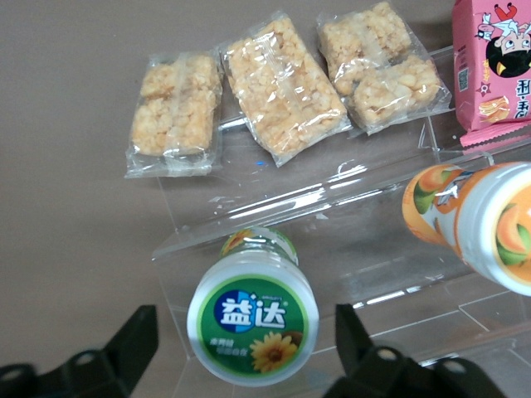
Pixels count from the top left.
Prompt: Depth estimate for the orange-lidded canister at x=485, y=223, please. Report lengths in inches.
Response: Roughly 5.0 inches

Prompt: Hey, how wide's the green gum at x=252, y=315, in inches?
Response: Roughly 2.2 inches

Prompt: what is distance of the green gum at x=252, y=315 to the camera
Report lengths in inches.
Response: Roughly 5.1 inches

